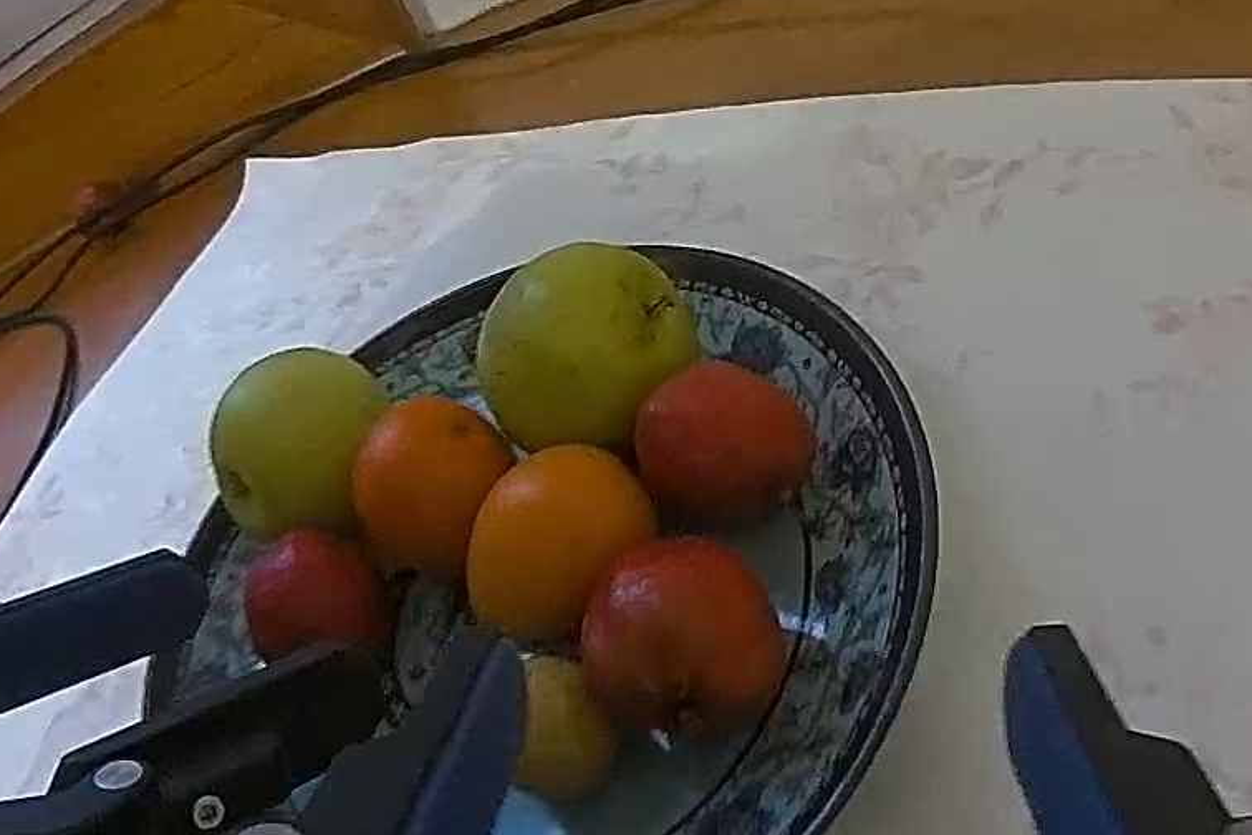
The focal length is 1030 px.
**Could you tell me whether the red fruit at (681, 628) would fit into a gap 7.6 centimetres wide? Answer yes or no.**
yes

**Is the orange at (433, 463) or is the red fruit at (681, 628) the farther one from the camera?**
orange

